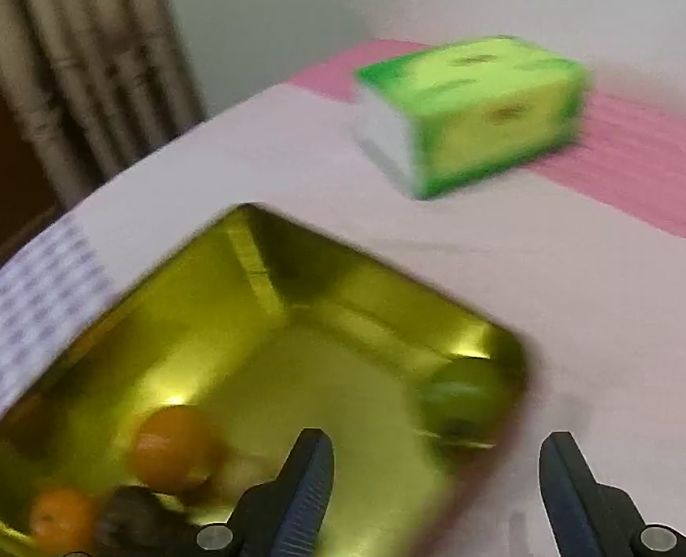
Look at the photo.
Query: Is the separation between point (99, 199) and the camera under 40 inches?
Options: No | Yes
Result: Yes
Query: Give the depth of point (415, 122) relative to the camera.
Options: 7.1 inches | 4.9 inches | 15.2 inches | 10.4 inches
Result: 10.4 inches
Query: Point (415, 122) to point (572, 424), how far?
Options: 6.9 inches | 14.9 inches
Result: 6.9 inches
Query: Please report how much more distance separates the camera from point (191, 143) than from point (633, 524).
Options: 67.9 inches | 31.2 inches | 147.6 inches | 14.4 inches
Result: 14.4 inches
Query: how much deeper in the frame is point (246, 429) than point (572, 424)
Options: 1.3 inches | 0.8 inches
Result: 1.3 inches
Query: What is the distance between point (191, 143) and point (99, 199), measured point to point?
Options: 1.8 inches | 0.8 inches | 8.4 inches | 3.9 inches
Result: 3.9 inches
